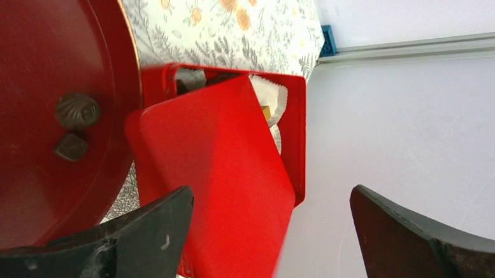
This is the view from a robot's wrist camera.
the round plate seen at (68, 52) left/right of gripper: left
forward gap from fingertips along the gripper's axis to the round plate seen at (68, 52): 10.9 centimeters
